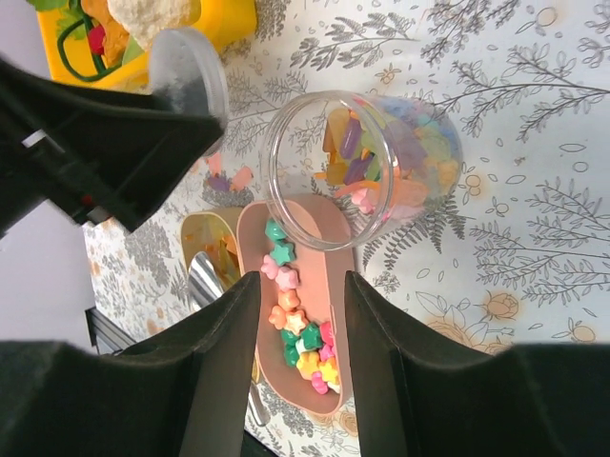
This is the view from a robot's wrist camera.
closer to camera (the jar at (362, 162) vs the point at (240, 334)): The point at (240, 334)
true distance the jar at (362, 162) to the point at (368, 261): 98mm
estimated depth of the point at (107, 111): 179mm
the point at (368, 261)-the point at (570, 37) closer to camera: The point at (570, 37)
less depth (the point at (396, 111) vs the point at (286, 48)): The point at (396, 111)
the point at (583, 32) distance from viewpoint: 187mm
